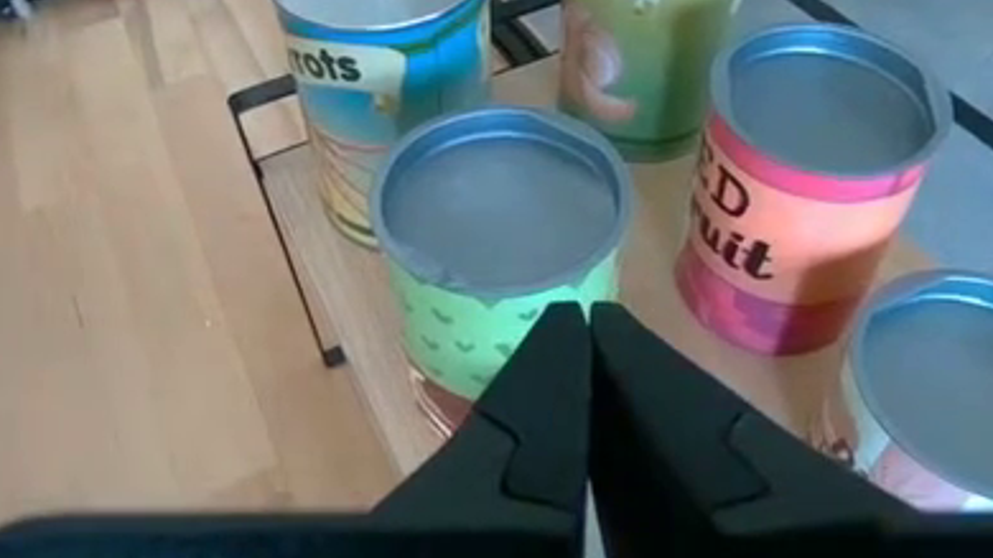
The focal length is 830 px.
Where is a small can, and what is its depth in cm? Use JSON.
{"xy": [831, 113], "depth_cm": 23.1}
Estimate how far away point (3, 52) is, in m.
0.636
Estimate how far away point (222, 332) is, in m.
0.457
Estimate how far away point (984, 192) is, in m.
1.627
